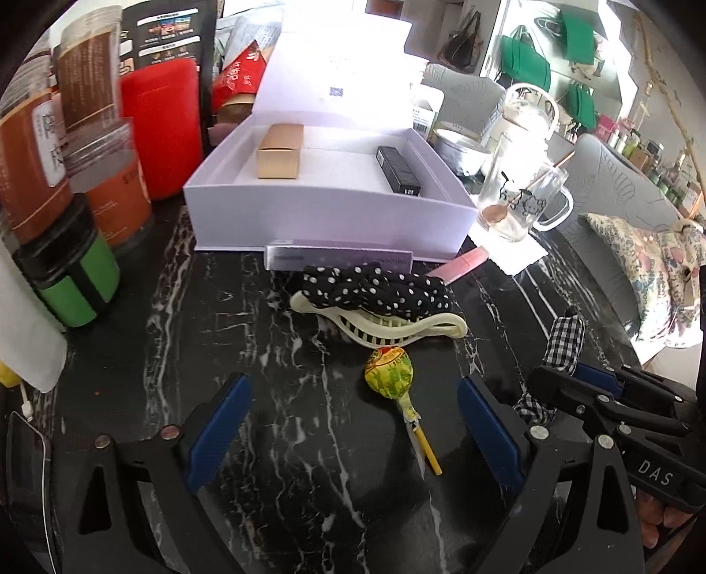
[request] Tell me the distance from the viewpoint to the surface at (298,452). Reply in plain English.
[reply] Roughly 12.0 cm.
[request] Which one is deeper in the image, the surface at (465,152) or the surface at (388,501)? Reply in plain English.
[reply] the surface at (465,152)
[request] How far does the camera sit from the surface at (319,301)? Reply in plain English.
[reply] Estimated at 13.6 cm.
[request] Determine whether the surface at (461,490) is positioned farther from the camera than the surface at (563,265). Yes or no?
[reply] No
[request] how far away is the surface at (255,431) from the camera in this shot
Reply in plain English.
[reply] It's about 12.3 cm away.
